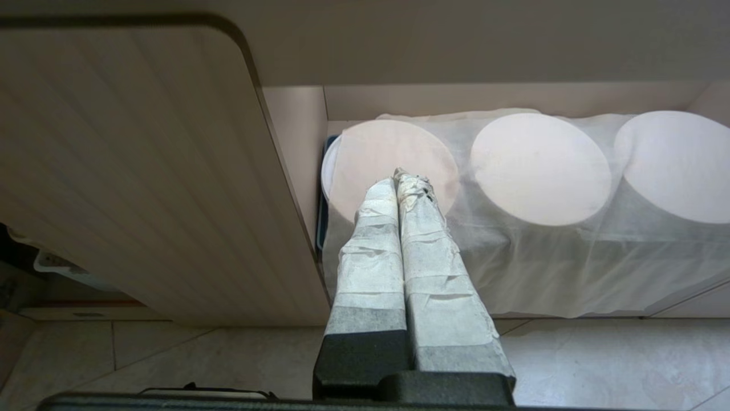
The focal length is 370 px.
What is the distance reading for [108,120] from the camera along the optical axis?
1.062 ft

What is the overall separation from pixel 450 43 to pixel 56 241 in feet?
1.98

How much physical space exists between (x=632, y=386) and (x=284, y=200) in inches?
38.46

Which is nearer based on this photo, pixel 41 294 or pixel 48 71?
pixel 48 71

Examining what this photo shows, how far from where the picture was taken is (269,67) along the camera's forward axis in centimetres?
29.6

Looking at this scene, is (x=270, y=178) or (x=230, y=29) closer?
(x=230, y=29)

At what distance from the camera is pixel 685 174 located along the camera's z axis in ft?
2.04

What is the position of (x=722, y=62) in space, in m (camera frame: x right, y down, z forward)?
(0.288, -0.117, 0.288)

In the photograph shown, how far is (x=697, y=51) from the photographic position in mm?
278

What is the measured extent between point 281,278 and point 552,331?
0.73m

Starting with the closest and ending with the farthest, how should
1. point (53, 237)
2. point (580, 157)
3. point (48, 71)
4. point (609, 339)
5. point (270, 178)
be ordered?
point (48, 71), point (270, 178), point (53, 237), point (580, 157), point (609, 339)

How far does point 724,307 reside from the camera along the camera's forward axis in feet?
2.87

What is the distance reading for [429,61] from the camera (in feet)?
0.95

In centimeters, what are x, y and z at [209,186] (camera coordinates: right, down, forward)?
(-17.7, -2.5, 41.4)

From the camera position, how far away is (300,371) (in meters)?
0.93

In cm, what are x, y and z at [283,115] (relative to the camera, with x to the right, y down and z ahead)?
(-8.9, -10.1, 39.5)

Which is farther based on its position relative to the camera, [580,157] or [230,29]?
[580,157]

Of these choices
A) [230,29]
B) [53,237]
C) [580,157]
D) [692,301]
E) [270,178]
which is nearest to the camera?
[230,29]

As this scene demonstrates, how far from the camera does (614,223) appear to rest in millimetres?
604

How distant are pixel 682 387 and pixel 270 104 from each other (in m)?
1.15

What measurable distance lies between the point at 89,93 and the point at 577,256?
2.286 feet

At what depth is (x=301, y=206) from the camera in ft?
1.62

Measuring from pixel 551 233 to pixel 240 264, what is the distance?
1.693 feet
